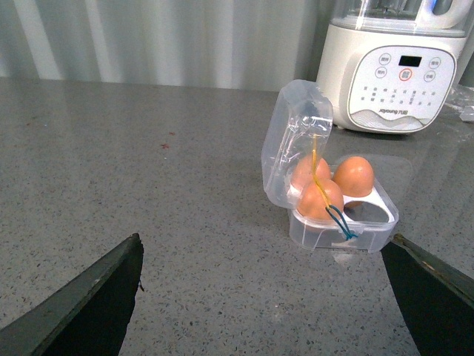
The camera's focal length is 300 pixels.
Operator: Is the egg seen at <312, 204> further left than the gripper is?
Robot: No
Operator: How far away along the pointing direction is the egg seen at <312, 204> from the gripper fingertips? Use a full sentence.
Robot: In the pointing direction, the distance still to close between the jaws and the egg seen at <312, 204> is 13.6 cm.
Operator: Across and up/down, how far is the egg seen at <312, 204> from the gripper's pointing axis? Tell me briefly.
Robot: Move 5.7 cm to the right and 7.6 cm down.
